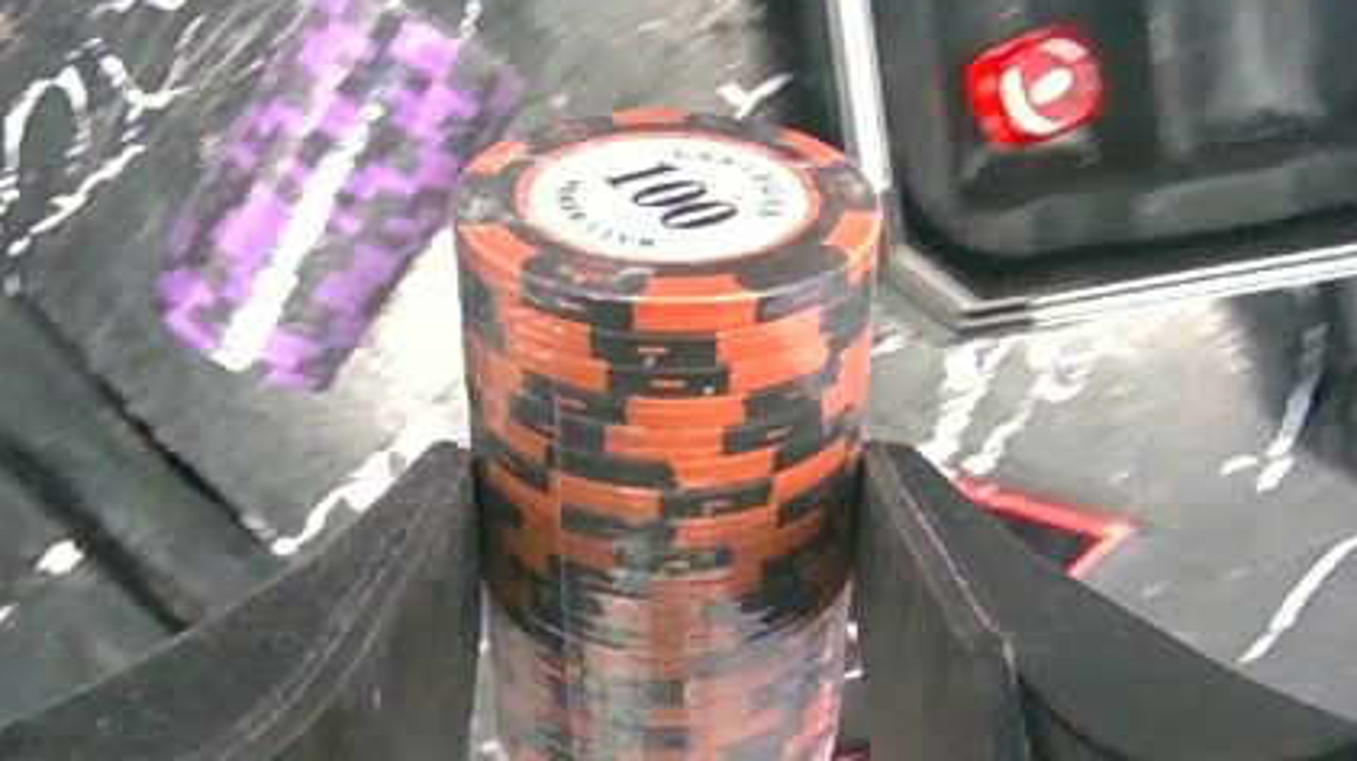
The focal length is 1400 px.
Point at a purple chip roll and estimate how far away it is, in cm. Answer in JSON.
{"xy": [304, 230], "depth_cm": 23.4}
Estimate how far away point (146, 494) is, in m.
0.286
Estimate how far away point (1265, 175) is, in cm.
23.8
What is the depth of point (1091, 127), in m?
0.256
